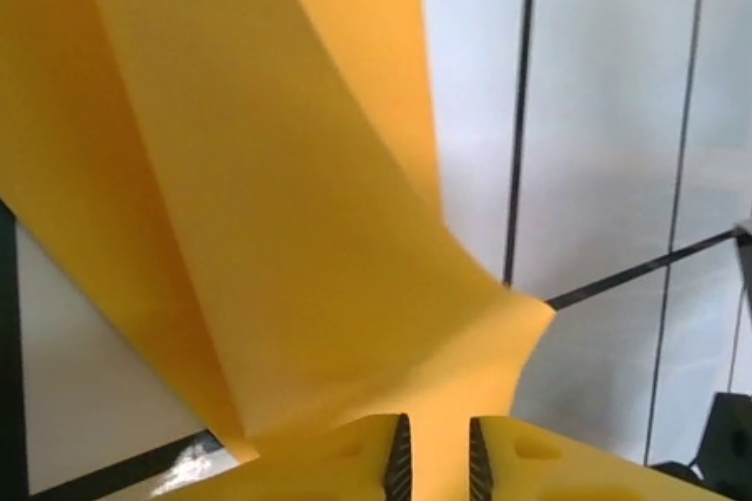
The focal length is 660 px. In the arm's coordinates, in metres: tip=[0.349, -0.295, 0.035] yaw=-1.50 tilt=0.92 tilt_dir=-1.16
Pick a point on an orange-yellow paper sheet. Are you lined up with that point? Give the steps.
Orange-yellow paper sheet: pixel (70, 42)
Where the gripper would land, going straight down: (321, 392)
Gap right in the picture ≈ -0.034 m
Gap up in the picture ≈ 0.056 m
Picture right, in the arm's axes = (cos(yaw), sin(yaw)) = (cos(-1.50), sin(-1.50)) = (0.071, -0.997)
Picture up, in the arm's axes = (-sin(yaw), cos(yaw)) = (0.997, 0.071)
Move = gap right × picture right + gap up × picture up = -0.034 × (0.071, -0.997) + 0.056 × (0.997, 0.071) = (0.053, 0.038) m
New position = tip + move = (0.349, -0.295) + (0.053, 0.038) = (0.402, -0.257) m
Distance to move = √(0.053² + 0.038²) = 0.065 m
Lined up (within 0.02 m)? 0.065 ≥ 0.02, so no
